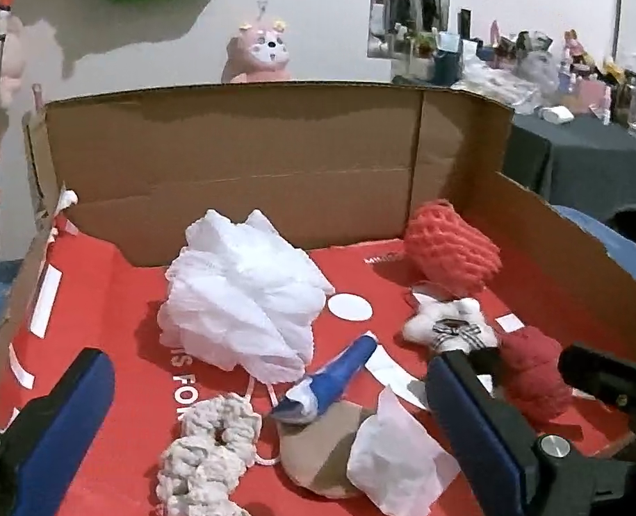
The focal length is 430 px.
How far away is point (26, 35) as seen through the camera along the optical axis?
2.704 ft

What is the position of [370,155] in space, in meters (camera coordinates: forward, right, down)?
(0.328, 0.042, -0.079)

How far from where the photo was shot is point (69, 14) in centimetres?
84.6

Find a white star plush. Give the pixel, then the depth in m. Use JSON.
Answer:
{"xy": [452, 326], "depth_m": 0.264}

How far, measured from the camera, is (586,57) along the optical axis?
51.57 inches

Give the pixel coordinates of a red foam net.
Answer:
(456, 243)

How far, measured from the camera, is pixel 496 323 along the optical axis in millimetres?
294

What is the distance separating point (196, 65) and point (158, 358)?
3.372 feet

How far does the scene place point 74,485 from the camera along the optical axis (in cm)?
14.3

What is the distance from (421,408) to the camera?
221mm

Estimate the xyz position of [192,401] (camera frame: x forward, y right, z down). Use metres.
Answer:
(0.212, -0.065, 0.077)

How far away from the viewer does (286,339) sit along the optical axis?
21.7cm

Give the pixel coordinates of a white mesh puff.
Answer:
(244, 295)

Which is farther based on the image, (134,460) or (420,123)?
(420,123)

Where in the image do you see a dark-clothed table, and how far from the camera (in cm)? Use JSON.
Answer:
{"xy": [612, 163], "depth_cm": 81.6}

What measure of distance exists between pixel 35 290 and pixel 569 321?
0.34 meters

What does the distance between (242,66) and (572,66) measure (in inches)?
47.67

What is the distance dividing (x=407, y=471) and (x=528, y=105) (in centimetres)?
104.4

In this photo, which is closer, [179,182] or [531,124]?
[179,182]

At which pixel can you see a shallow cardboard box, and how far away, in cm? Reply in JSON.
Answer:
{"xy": [306, 156], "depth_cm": 31.1}

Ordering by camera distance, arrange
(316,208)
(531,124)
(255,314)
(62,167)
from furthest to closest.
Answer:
1. (531,124)
2. (316,208)
3. (62,167)
4. (255,314)

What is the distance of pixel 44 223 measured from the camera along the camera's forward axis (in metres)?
0.23

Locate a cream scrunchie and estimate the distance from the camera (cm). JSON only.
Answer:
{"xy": [202, 469], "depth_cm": 15.0}
